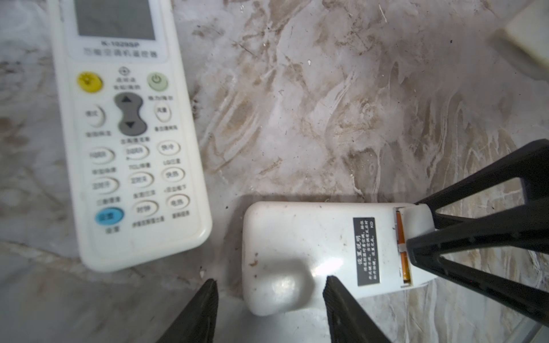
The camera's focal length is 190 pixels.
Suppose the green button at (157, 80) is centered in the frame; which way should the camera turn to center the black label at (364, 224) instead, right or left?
right
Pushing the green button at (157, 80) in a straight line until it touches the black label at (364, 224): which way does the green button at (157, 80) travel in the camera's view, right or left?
right
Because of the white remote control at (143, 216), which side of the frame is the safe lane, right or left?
right
